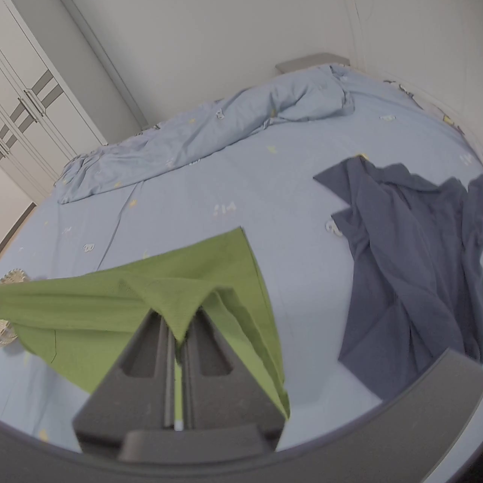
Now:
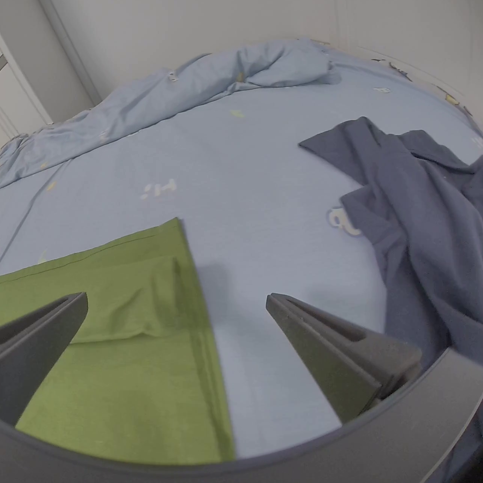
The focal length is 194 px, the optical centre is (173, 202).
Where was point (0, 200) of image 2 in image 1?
[78, 212]
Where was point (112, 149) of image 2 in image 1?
[179, 175]
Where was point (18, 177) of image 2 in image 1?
[92, 194]
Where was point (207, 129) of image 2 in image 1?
[251, 163]
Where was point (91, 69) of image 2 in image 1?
[134, 92]
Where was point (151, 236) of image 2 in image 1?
[225, 237]
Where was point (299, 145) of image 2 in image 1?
[314, 177]
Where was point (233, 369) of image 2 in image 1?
[274, 300]
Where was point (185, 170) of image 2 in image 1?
[240, 196]
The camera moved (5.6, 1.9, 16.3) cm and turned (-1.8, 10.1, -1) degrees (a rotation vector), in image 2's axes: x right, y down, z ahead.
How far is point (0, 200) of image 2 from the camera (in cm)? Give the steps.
Match in image 1: (78, 212)
Lens distortion: too large to triangulate
Depth by eye ≈ 52.2 cm
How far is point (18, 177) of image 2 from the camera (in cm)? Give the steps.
Match in image 1: (92, 194)
Lens distortion: too large to triangulate
Depth by eye ≈ 57.5 cm
